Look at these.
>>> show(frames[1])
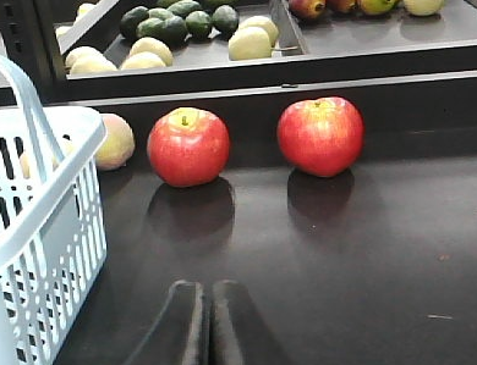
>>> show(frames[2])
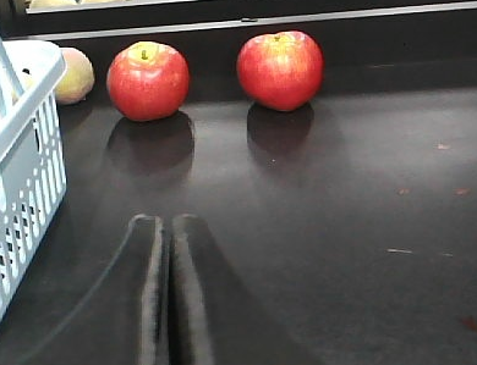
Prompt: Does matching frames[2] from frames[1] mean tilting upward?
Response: No.

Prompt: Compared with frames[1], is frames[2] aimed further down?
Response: Yes.

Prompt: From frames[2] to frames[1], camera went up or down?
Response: Up.

